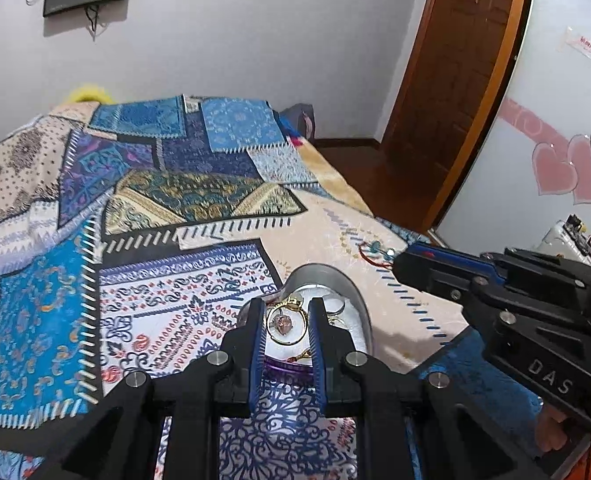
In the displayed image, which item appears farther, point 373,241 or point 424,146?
point 424,146

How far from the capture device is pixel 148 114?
595 mm

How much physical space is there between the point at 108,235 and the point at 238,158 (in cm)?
40.3

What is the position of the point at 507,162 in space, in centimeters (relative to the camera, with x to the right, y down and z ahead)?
(86.9, -31.6, 82.3)

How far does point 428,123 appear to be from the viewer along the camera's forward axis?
1661 millimetres

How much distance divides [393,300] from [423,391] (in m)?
0.185

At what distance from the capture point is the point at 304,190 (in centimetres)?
55.3

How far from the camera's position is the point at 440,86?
1473mm

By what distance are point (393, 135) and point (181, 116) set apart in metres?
1.822

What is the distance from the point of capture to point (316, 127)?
179.4 centimetres

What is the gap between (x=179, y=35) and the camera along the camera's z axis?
0.920 meters

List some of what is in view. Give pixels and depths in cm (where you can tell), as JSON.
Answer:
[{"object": "patchwork bedspread", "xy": [181, 201], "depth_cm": 28.6}, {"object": "bracelet", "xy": [370, 250]}, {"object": "heart-shaped purple tin", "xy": [356, 304], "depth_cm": 20.7}, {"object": "pink stone", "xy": [287, 324], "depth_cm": 19.8}, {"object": "wooden door", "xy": [456, 87], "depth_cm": 136.6}]

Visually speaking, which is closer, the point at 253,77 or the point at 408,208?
the point at 253,77

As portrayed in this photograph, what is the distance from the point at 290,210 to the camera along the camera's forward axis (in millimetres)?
338

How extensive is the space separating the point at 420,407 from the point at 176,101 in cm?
83.0

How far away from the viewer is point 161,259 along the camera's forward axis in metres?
0.238

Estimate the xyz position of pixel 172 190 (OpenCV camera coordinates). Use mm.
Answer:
(-144, -58, 293)

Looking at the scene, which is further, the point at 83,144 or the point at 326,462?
the point at 83,144
